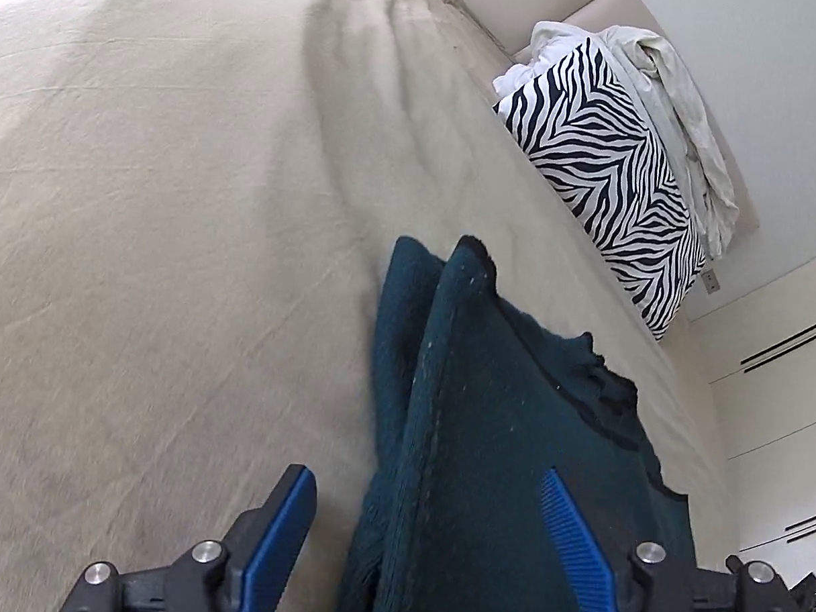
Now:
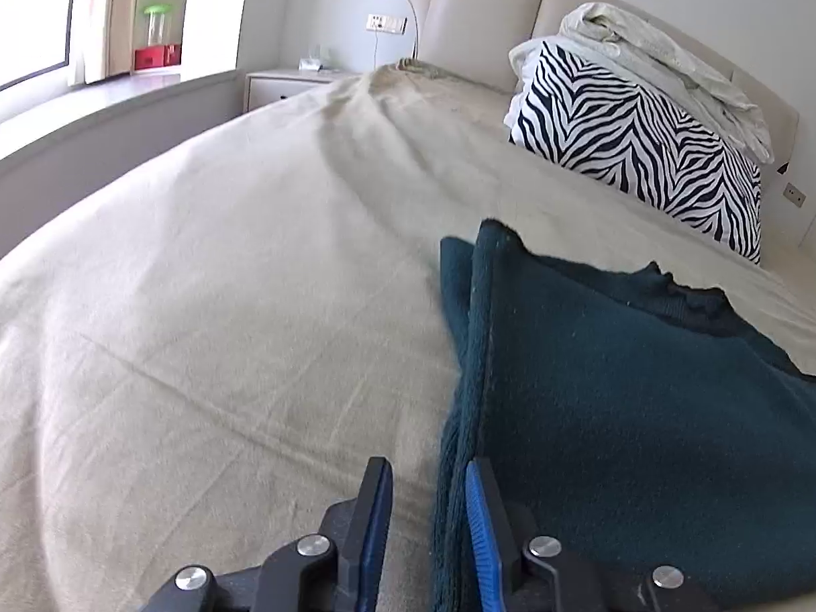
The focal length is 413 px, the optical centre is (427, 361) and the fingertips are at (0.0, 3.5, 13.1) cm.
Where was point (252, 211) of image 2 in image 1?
[174, 89]
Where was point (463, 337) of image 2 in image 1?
[394, 419]
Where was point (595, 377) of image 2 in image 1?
[512, 503]
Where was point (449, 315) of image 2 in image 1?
[377, 368]
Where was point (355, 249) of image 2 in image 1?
[285, 213]
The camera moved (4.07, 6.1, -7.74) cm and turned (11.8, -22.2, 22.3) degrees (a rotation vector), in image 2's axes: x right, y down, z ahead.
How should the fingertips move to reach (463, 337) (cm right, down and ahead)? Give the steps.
Match in image 1: (394, 419)
Lens distortion: small
With the camera's turn undone = (394, 419) rotated by (-11.8, 22.2, -22.3) degrees = (604, 491)
Parallax in y = 491 − 337 = 154 px
Pixels from centre = 491 − 361 = 130 px
Depth = (focal length × move down − pixels from centre × move ahead) / parallax = (413 × 6.1 − 130 × (-7.74)) / 154 = (2519.3 − (-1006.2)) / 154 = 3525.5 / 154 = 22.9 cm
Right of the camera = (x − centre x) × depth / focal length = (463 − 427) × 22.9 / 413 = 2.0 cm
Down from the camera = (y − centre y) × depth / focal length = (337 − 361) × 22.9 / 413 = -1.3 cm
Offset = (right, down, depth) − fingertips = (2.0, -1.3, 22.9) − (0.0, 3.5, 13.1) = (2.0, -4.8, 9.8) cm
Between the fingers? no
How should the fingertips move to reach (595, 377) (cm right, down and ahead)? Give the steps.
Match in image 1: (512, 503)
Lens distortion: small
With the camera's turn undone = (512, 503) rotated by (-11.8, 22.2, -22.3) degrees = (810, 554)
Parallax in x = 810 − 595 = 215 px
Pixels from centre = 810 − 427 = 383 px
Depth = (focal length × move right − pixels from centre × move ahead) / parallax = (413 × 4.07 − 383 × (-7.74)) / 215 = (1680.91 − (-2964.42)) / 215 = 4645.33 / 215 = 21.6 cm
Right of the camera ≈ 9.3 cm
Down from the camera ≈ 0.9 cm
Offset = (right, down, depth) − fingertips = (9.3, 0.9, 21.6) − (0.0, 3.5, 13.1) = (9.3, -2.6, 8.5) cm
Between the fingers? no
